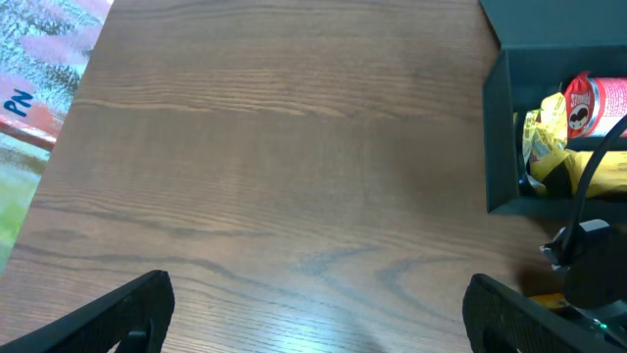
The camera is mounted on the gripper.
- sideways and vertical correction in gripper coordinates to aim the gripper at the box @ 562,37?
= right 28.0 centimetres, up 5.6 centimetres
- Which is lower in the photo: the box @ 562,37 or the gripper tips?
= the gripper tips
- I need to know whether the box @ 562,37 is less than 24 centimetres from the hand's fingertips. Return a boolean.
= false
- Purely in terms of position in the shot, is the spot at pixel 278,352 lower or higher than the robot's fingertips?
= lower
